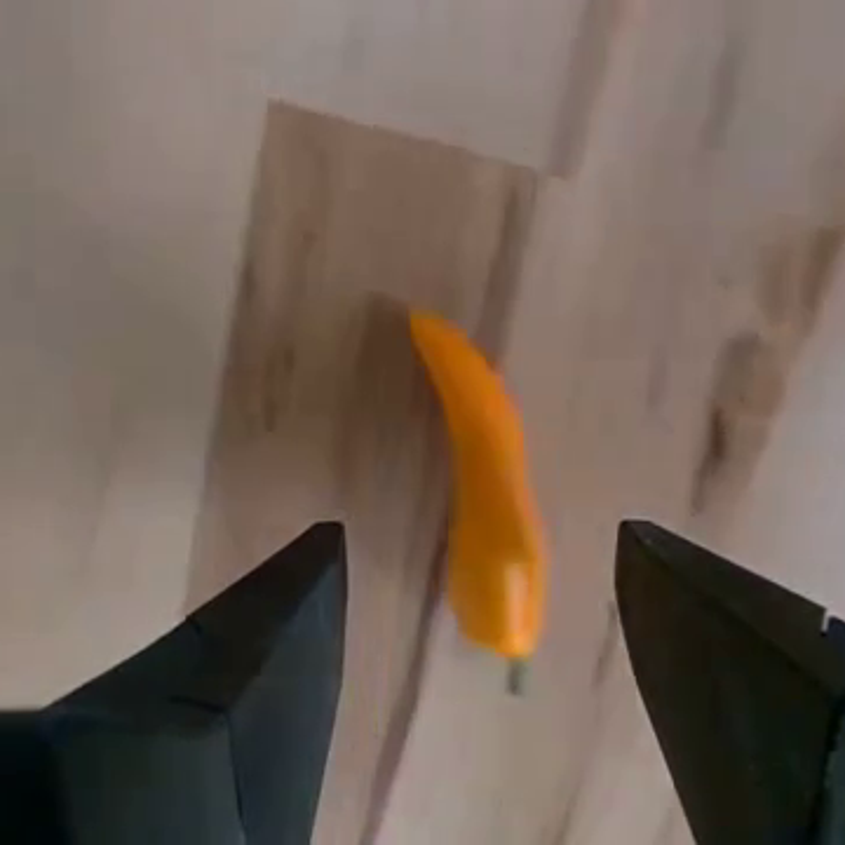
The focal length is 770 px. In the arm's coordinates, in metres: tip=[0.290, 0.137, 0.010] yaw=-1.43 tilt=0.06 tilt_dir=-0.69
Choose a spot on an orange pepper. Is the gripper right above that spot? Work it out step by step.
Orange pepper: at (480, 484)
Where the gripper would land: (488, 510)
Error right in the picture ~ -0.001 m
Error up in the picture ~ 0.004 m
Picture right, in the arm's axes = (cos(yaw), sin(yaw)) = (cos(-1.43), sin(-1.43)) = (0.140, -0.990)
Picture up, in the arm's axes = (-sin(yaw), cos(yaw)) = (0.990, 0.140)
Move = error right * picture right + error up * picture up = -0.001 * (0.140, -0.990) + 0.004 * (0.990, 0.140) = (0.004, 0.002) m
Goal = tip + move = (0.290, 0.137) + (0.004, 0.002) = (0.294, 0.139) m
Length of the move = sqrt(0.004**2 + 0.002**2) = 0.004 m
Lined up (within 0.02 m)? 0.004 < 0.02, so yes
